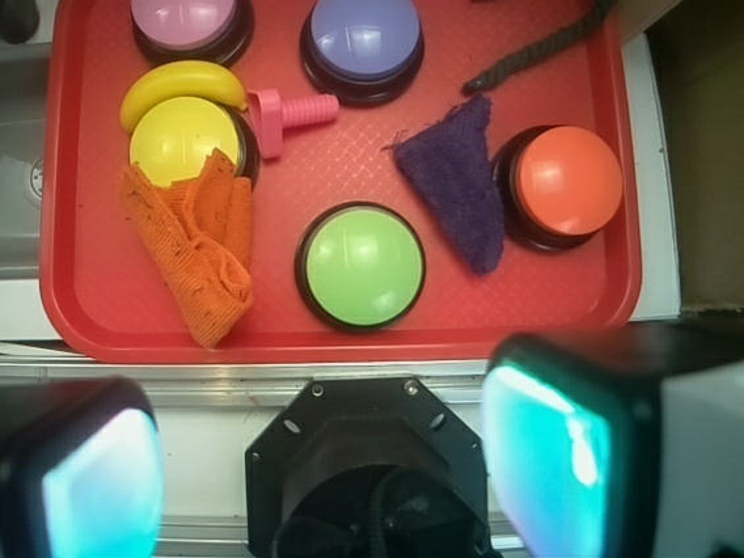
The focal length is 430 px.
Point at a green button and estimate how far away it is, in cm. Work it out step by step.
Position in the image: (362, 266)
Opposite edges: (295, 267), (425, 267)
Span in the image = 425 - 295 = 130 px
Actual span ≈ 8.3 cm
Depth = focal length · actual span / span in the image = 430 · 8.3 / 130 = 27.5 cm
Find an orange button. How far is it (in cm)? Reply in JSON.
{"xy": [566, 180], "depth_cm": 26.9}
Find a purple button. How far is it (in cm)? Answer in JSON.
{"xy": [364, 32], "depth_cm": 27.8}
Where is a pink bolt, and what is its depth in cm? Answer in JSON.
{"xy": [288, 113], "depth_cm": 28.7}
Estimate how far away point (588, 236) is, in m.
0.28
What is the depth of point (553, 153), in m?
0.27
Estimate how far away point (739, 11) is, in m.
0.25
